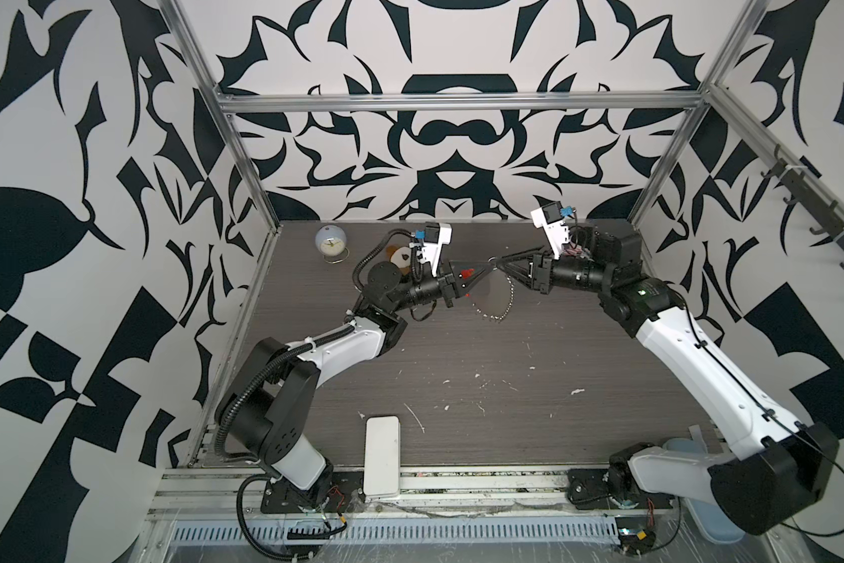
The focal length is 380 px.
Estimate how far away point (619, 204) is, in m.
1.246
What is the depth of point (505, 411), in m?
0.862
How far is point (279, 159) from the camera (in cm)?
110.5
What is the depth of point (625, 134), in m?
1.054
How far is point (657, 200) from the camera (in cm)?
118.1
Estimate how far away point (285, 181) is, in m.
1.164
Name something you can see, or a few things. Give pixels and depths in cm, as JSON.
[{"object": "white rectangular box", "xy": [383, 434], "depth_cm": 78.0}]
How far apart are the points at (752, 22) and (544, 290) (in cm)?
77.3
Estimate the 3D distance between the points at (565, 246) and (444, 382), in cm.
45.3
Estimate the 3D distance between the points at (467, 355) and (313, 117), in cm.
73.6
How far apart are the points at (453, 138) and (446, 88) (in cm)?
14.3
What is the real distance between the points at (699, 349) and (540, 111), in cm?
73.4
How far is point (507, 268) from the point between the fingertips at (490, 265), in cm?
4.1
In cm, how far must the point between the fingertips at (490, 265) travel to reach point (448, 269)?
8.9
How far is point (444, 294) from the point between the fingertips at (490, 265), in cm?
10.9
